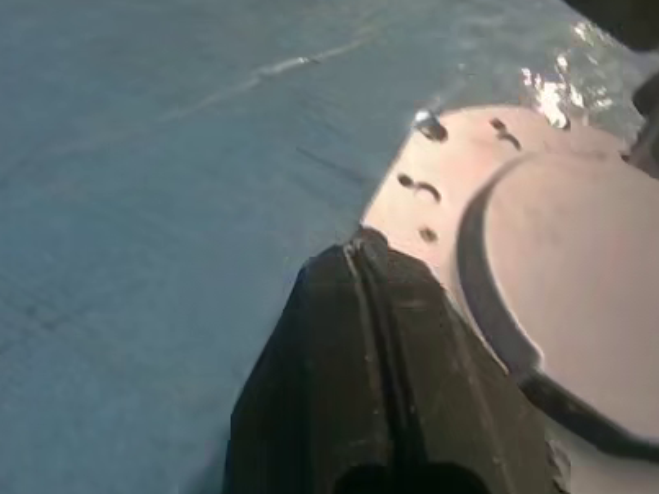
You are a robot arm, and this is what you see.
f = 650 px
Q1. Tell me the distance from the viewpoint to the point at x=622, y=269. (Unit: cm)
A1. 11.4 cm, roughly.

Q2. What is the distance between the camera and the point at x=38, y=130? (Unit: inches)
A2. It's roughly 7.6 in from the lens.

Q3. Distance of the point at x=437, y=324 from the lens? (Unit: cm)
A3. Somewhere near 7.4 cm.

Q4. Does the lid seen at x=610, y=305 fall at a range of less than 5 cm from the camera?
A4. nope

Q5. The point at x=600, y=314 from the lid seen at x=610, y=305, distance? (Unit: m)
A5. Close to 0.003 m.

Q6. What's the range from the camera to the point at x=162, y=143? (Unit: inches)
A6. About 8.1 in from the camera.

